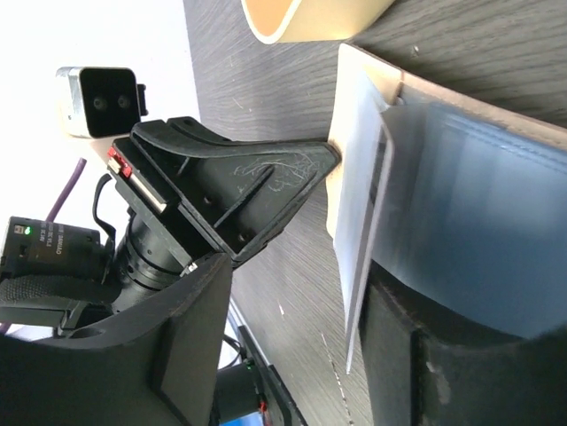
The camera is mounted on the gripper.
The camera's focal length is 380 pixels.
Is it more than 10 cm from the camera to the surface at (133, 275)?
Yes
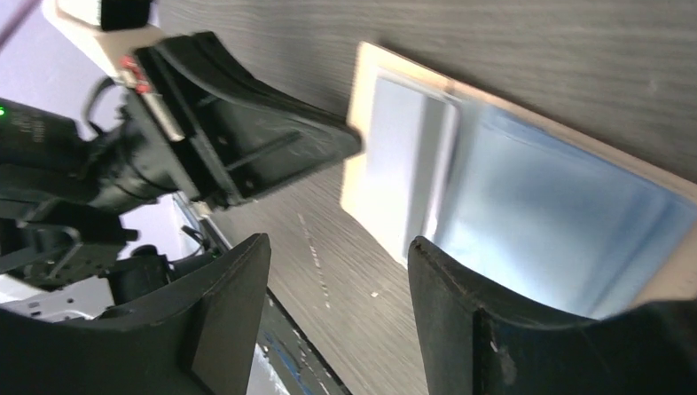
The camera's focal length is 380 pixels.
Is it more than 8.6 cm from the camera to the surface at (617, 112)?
Yes
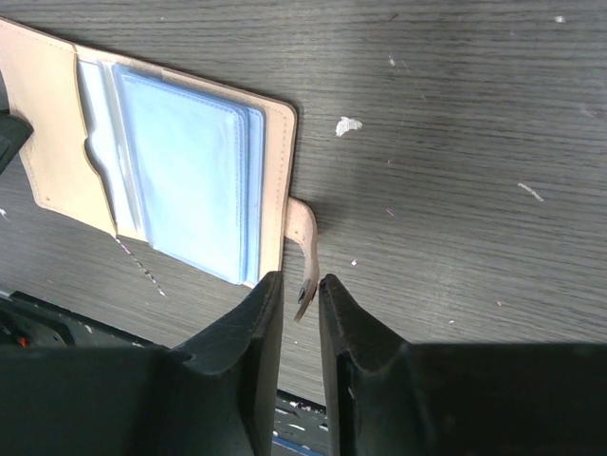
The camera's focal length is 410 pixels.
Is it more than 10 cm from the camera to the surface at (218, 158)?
Yes
